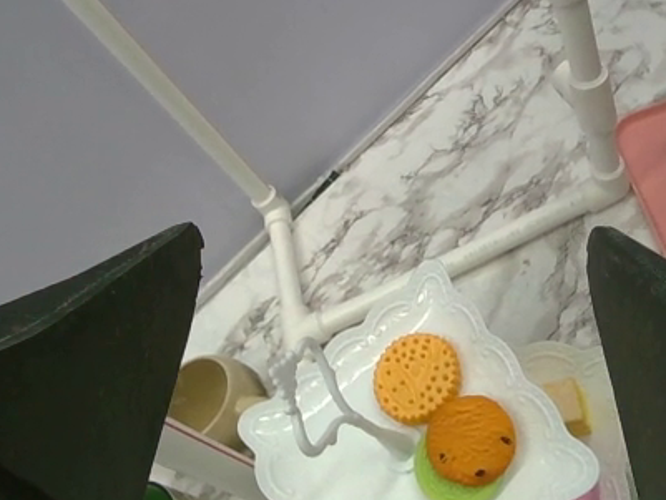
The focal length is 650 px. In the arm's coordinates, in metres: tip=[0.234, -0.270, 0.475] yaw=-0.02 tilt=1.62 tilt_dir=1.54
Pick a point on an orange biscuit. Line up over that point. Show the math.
Orange biscuit: at (419, 369)
Where the gripper would land: (564, 485)
Offset right in the picture ≈ -0.066 m
Offset up in the picture ≈ 0.062 m
Picture right, in the arm's axes = (cos(yaw), sin(yaw)) = (cos(-0.02), sin(-0.02)) = (1.000, -0.020)
Picture up, in the arm's axes = (-sin(yaw), cos(yaw)) = (0.020, 1.000)
Move = offset right × picture right + offset up × picture up = -0.066 × (1.000, -0.020) + 0.062 × (0.020, 1.000) = (-0.065, 0.063) m
Target = tip + move = (0.234, -0.270) + (-0.065, 0.063) = (0.169, -0.207) m
Distance to move = √((-0.065)² + 0.063²) = 0.091 m
Lined up already (within 0.02 m)? 0.091 ≥ 0.02, so no
